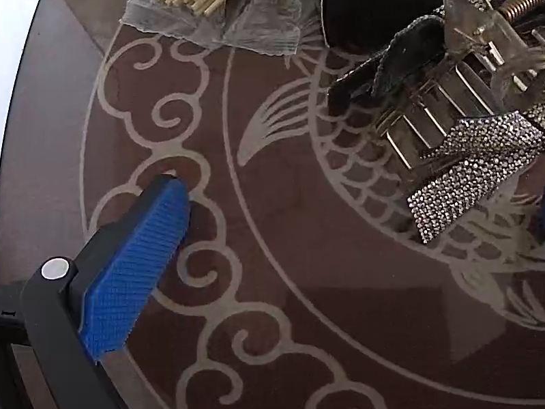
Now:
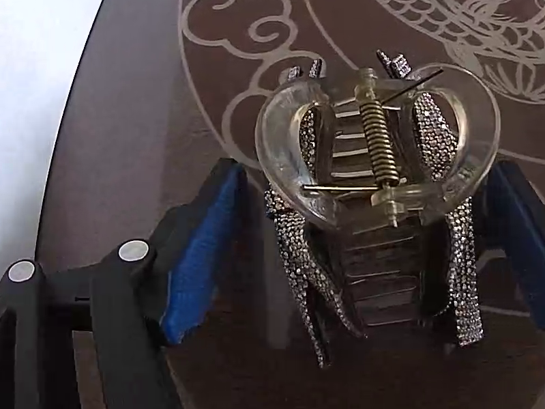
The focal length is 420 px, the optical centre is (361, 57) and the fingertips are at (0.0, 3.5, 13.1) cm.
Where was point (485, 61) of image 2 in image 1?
[507, 281]
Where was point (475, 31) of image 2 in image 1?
[491, 233]
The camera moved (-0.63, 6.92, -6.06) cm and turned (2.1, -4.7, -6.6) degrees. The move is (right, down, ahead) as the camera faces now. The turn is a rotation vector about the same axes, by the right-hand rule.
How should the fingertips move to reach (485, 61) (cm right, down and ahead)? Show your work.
In image 1: (507, 281)
Lens distortion: too large to triangulate
Depth by eye ≈ 15.5 cm
Right of the camera = (x - centre x) * depth / focal length = (485 - 361) * 15.5 / 420 = 4.6 cm
Down from the camera = (y - centre y) * depth / focal length = (61 - 57) * 15.5 / 420 = 0.1 cm
From the fingertips = (right, down, depth) - fingertips = (4.6, 0.1, 15.5) - (0.0, 3.5, 13.1) = (4.6, -3.4, 2.4) cm
Between the fingers? no
